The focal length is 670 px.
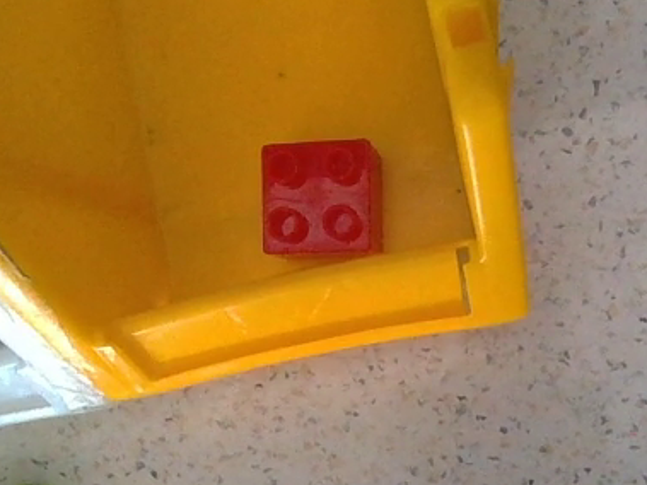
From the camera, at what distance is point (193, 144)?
22.7 centimetres

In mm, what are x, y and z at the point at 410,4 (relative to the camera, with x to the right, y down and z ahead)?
(27, -73, 213)

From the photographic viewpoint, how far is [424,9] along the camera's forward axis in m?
0.211

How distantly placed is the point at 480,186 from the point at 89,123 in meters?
0.122

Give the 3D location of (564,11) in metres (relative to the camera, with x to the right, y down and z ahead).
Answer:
(0.073, -0.070, 0.202)

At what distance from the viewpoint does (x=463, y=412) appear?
7.71 inches

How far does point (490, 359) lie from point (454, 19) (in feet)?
0.341

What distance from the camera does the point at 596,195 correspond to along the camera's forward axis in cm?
19.3

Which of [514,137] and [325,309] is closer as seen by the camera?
[325,309]

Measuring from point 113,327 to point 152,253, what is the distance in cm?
4.5

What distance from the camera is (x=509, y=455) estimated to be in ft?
0.625

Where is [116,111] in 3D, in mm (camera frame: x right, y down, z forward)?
(-63, -40, 222)

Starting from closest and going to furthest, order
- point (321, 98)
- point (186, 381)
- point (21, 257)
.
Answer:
1. point (21, 257)
2. point (186, 381)
3. point (321, 98)

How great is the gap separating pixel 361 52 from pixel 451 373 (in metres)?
0.103

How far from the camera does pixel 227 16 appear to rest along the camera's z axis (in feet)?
0.751

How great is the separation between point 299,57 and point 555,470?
0.150m

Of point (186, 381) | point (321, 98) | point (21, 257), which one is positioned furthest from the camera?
point (321, 98)

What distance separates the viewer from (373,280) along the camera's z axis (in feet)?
0.542

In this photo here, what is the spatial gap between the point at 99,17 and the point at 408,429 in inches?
6.32

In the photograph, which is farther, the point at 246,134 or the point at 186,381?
the point at 246,134

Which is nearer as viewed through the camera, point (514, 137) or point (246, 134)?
point (514, 137)

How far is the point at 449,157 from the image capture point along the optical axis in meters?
0.204

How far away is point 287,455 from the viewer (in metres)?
0.209
